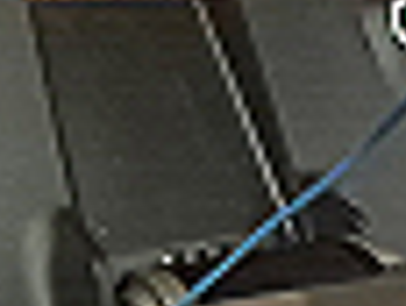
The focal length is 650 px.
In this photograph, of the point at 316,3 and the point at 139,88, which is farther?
the point at 316,3

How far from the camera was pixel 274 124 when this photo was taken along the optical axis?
54.8 cm

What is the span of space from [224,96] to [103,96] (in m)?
0.112

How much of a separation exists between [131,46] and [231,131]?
110mm

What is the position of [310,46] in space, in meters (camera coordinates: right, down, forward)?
(0.090, -0.093, 0.591)

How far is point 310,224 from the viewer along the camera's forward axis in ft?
1.781

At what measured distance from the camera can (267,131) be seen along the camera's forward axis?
553 mm

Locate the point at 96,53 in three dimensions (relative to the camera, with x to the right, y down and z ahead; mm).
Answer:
(-88, -82, 524)

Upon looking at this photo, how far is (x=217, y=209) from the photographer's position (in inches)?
20.20

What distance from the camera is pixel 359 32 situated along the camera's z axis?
2.048 ft

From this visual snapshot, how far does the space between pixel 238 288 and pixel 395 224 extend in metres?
0.257

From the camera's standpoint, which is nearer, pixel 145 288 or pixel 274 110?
pixel 145 288

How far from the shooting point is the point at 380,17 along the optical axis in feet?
2.092

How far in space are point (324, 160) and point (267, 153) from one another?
1.81 inches

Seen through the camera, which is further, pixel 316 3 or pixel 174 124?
pixel 316 3

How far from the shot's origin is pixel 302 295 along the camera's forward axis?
0.930 feet

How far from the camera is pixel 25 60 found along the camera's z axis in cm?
45.7

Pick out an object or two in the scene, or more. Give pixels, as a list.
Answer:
- thin blue cable [295, 209]
